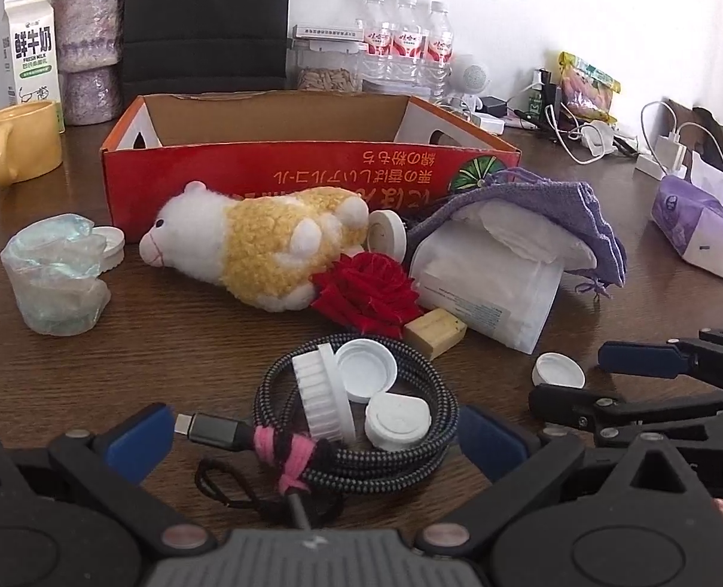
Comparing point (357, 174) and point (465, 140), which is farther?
point (465, 140)

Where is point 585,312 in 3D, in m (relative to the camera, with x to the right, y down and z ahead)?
(0.161, 0.013, 0.291)

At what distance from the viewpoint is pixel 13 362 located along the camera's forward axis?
0.181 metres

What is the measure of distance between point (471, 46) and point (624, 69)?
0.475m

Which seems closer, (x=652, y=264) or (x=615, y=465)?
(x=615, y=465)

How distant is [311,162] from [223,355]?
15.2 cm

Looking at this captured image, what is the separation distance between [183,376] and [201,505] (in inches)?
2.78

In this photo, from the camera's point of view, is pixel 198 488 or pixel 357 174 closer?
pixel 198 488

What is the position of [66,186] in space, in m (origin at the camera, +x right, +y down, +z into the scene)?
(-0.293, -0.109, 0.368)

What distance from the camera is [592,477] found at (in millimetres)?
83

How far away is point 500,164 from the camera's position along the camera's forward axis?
0.351m

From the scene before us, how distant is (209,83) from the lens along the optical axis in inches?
23.60

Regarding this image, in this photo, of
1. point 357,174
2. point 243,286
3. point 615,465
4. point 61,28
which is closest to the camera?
point 615,465

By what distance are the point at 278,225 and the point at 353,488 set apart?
0.130 meters

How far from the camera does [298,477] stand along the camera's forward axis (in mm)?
148

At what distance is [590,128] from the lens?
0.763 meters

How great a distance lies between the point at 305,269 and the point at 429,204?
161 millimetres

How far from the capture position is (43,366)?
184mm

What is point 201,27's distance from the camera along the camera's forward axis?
0.549 meters

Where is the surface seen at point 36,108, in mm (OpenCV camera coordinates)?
(-382, -226, 396)

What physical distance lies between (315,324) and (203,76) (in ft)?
1.757

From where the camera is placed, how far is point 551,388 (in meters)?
0.197

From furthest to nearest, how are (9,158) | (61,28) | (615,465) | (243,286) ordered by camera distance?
(61,28) > (9,158) > (243,286) > (615,465)
